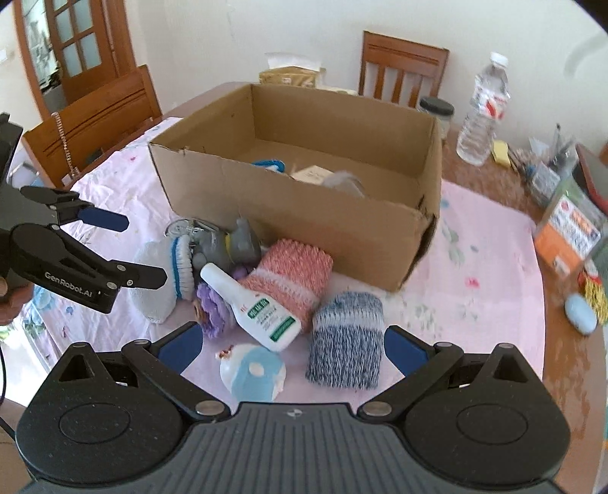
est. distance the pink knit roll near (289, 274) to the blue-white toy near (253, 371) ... 8.9 cm.
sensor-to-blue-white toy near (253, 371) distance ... 17.7 cm.
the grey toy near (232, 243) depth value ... 25.7 cm.
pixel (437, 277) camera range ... 27.2 cm.
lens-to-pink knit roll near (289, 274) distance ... 23.7 cm.
